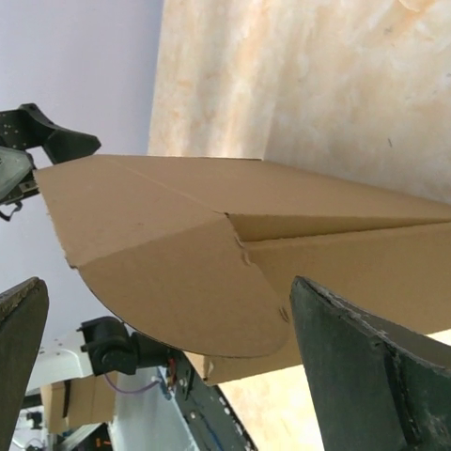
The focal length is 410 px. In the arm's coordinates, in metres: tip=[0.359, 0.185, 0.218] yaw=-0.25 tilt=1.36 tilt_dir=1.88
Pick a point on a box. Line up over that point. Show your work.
Box: pixel (192, 234)
Where the gripper would land: (402, 281)
Gap right in the image ≈ 0.010 m (measured in the arm's xy plane; from this camera angle, the point appears left of the landing spot)
Gap up in the image ≈ 0.018 m
Image right, in the arm's axes = (cos(yaw), sin(yaw)) = (cos(-0.25), sin(-0.25)) = (0.969, -0.247)
Image up, in the arm's axes = (-sin(yaw), cos(yaw)) = (0.247, 0.969)
Move = gap right × image right + gap up × image up = 0.010 × (0.969, -0.247) + 0.018 × (0.247, 0.969) = (0.014, 0.015) m
Goal = tip + move = (0.359, 0.185) + (0.014, 0.015) = (0.373, 0.200) m
Length of the move = √(0.014² + 0.015²) = 0.021 m
Lined up to begin with (within 0.02 m)? 0.021 ≥ 0.02, so no
